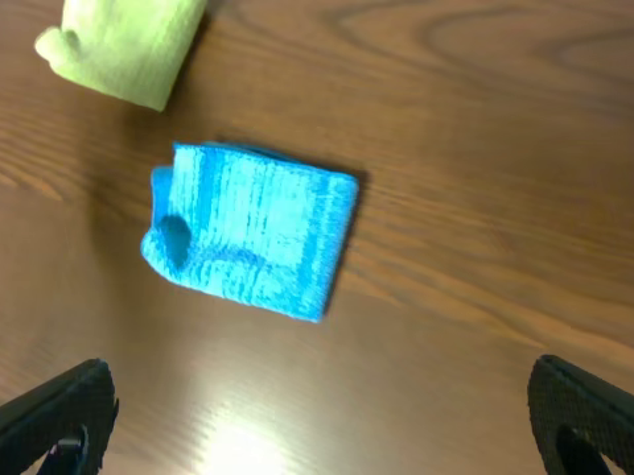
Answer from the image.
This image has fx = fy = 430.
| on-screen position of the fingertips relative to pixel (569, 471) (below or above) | above |
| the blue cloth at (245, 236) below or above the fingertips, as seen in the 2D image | above |
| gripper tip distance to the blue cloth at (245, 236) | 10.1 in |
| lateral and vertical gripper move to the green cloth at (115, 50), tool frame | 7.7 in to the left and 2.5 in up |
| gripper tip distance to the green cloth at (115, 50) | 16.9 in |
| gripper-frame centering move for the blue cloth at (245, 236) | 2.2 in to the left and 2.8 in down |
